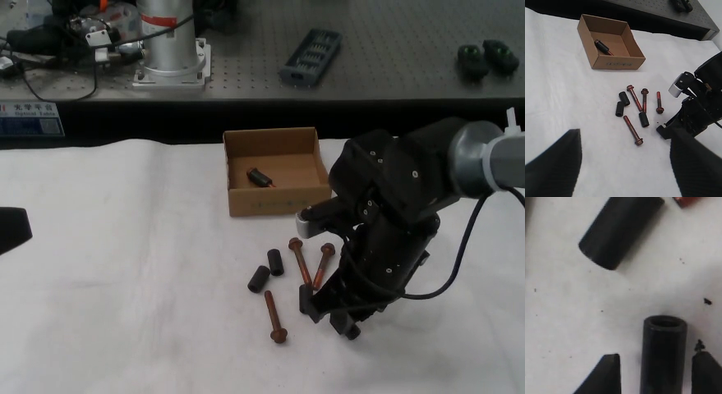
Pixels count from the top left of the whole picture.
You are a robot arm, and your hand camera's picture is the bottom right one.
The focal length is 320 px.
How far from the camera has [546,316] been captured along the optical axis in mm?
150

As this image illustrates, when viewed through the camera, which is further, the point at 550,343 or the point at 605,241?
the point at 550,343

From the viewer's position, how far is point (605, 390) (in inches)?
3.65

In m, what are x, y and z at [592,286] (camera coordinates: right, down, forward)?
(-0.014, -0.004, 0.142)

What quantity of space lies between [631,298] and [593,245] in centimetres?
3.2

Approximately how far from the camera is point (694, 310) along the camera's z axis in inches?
5.34

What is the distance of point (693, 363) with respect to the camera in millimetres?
110

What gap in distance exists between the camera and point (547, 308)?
14.9cm

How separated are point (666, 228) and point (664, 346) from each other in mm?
48

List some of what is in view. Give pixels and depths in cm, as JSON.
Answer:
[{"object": "short black sleeve", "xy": [662, 369], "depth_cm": 12.6}]

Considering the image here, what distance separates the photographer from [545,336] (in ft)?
0.499

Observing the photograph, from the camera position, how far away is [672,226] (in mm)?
129

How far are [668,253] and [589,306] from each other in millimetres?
42

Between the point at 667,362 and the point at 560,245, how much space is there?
6.7 centimetres

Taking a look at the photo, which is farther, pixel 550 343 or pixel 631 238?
pixel 550 343

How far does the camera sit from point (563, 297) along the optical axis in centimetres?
14.6

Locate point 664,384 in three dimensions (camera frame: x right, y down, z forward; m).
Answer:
(0.016, 0.035, 0.127)

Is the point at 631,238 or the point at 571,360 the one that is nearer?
the point at 631,238
